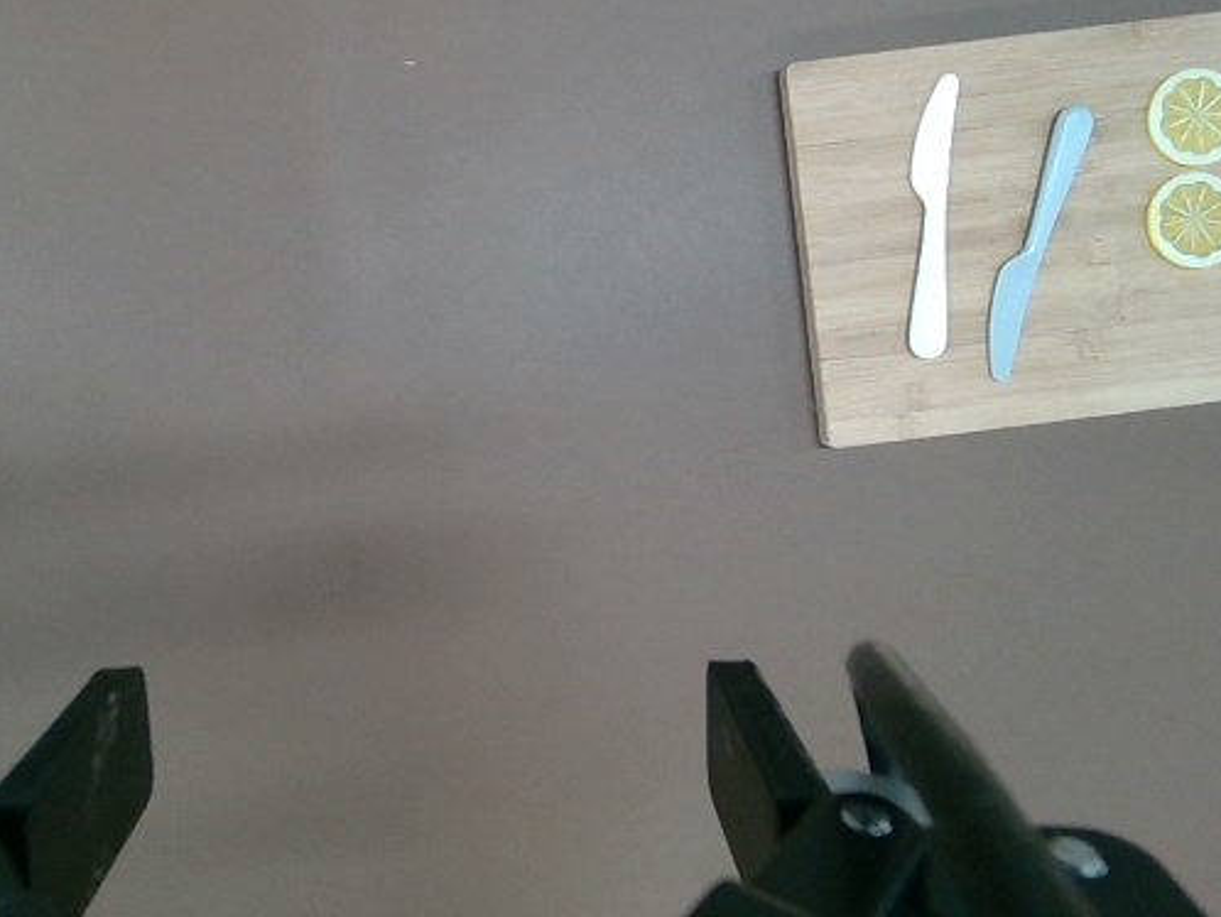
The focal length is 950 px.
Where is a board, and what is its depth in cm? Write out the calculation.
Location: (1129, 329)
Opposite edges: (1021, 35), (1066, 417)
Size in pixels = √((1066 - 1021)² + (417 - 35)²) = 385 px
Real size ≈ 23.7 cm
Depth = focal length · real size / size in pixels = 950 · 23.7 / 385 = 58.5 cm
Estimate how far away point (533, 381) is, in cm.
59.4
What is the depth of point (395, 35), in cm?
58.9
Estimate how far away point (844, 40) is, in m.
0.589
